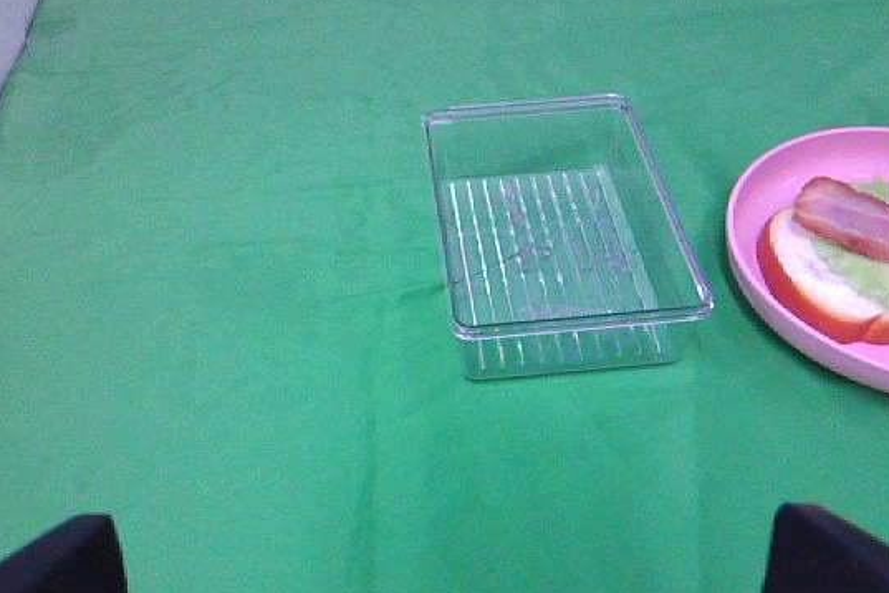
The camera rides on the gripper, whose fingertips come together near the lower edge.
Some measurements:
Q1. How far is it, along the gripper's heading, from the fingertips to the bacon strip at (874, 229) (millimeters)? A rough figure will do. Answer in a sentence.
A1. The bacon strip at (874, 229) is 357 millimetres ahead.

Q2. Lateral shift needed to align the end effector with the bacon strip at (874, 229) (millimeters)? A rough figure will do. Tell me briefly.
A2. Approximately 250 millimetres right.

